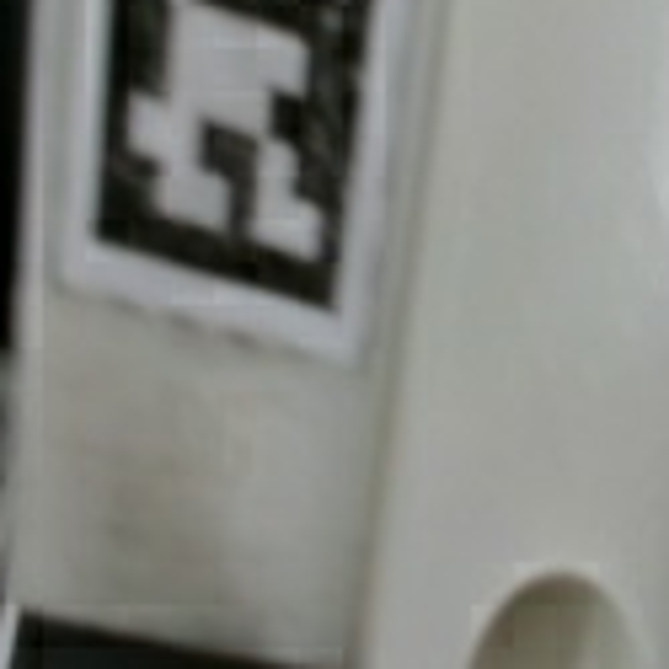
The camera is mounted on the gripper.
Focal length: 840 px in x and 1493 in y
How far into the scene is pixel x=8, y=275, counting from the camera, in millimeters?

Roughly 104 millimeters from the viewpoint.

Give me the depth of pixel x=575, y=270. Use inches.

That's 3.0 inches.

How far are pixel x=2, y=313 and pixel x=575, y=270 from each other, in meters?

Approximately 0.067 meters.

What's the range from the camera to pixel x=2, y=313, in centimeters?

About 10.5 centimeters from the camera.

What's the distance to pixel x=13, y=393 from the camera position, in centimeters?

Close to 10.1 centimeters.

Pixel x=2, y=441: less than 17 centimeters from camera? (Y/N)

Y

